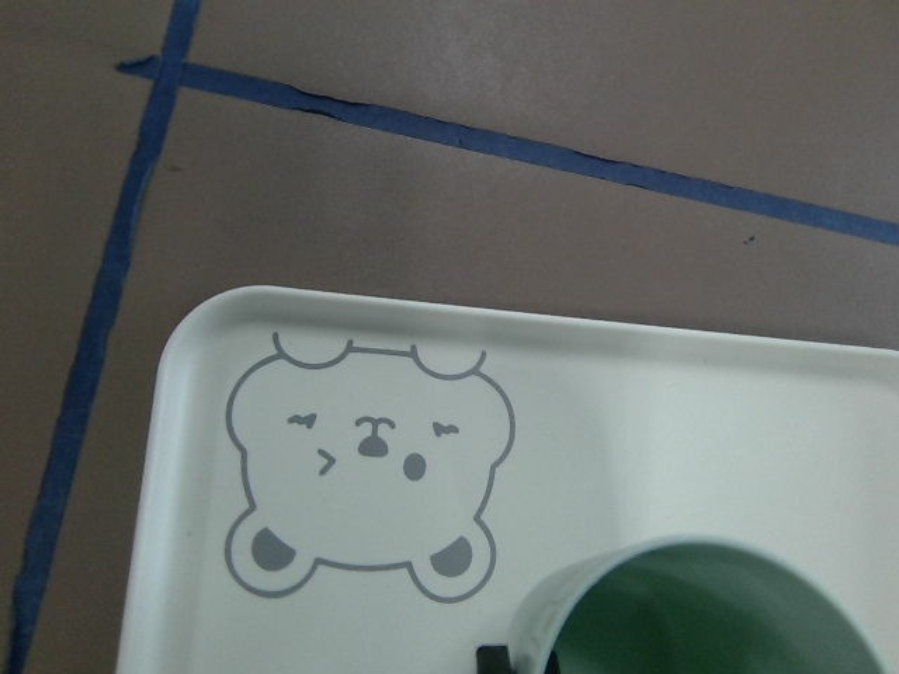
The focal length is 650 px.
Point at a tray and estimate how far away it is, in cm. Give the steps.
Pixel: (372, 469)
Opposite edges: (508, 312), (508, 624)
Apparent size = 624 - 312 = 312 px
Actual size ~ 11.2 cm
Depth = focal length * actual size / apparent size = 650 * 11.2 / 312 = 23.3 cm
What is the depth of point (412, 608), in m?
0.226
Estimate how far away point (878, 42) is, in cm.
30.1
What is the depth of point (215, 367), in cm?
22.5
